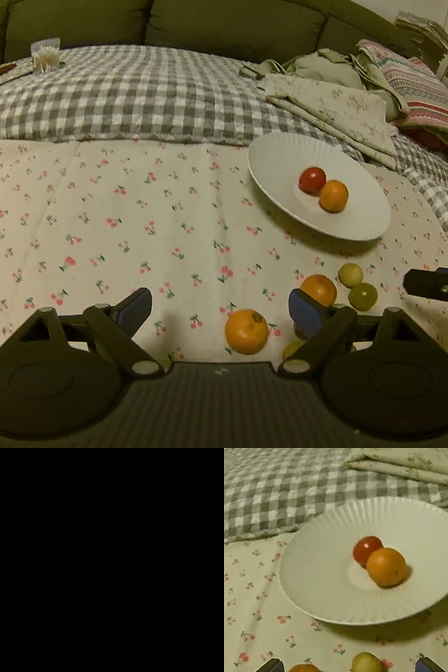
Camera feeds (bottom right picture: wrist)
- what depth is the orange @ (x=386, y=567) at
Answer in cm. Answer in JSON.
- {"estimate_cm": 30}
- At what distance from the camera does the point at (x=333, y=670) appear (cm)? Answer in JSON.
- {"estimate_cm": 26}
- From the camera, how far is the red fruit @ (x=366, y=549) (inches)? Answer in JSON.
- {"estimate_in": 13}
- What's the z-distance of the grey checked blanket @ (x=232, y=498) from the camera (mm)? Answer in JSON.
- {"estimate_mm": 488}
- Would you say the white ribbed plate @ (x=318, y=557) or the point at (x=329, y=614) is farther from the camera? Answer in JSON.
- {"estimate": "white ribbed plate @ (x=318, y=557)"}
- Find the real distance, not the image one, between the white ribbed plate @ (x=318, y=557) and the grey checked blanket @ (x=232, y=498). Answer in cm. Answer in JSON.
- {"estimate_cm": 23}
